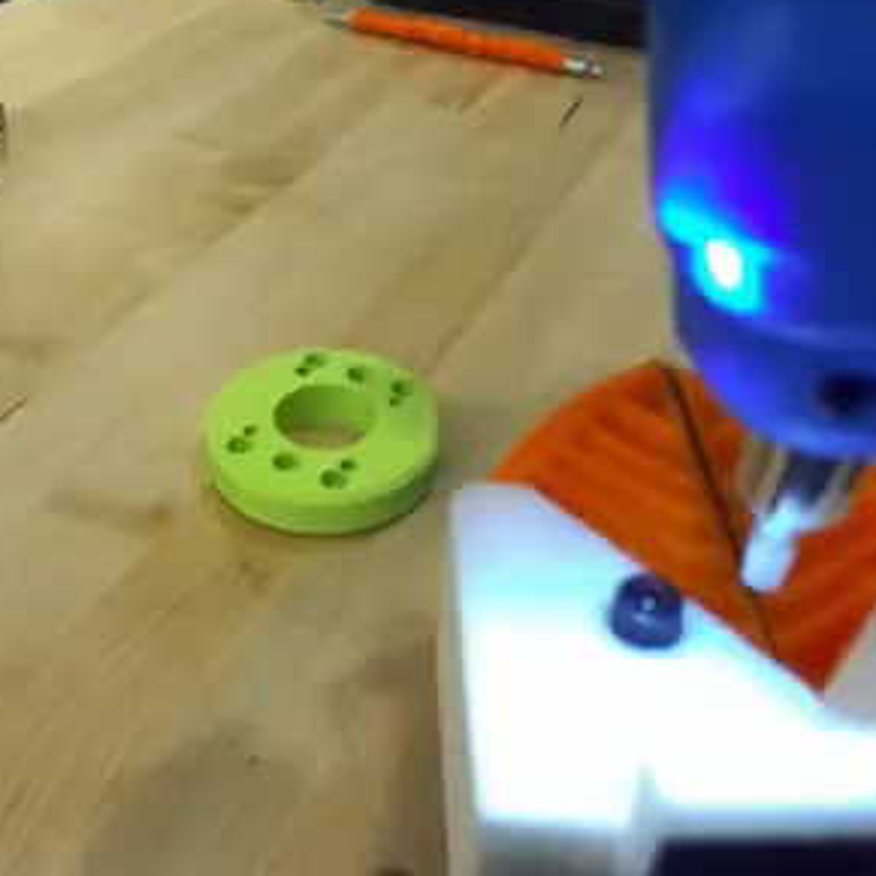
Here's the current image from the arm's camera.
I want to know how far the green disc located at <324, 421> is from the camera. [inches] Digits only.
16.8
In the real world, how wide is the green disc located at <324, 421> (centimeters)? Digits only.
8.5
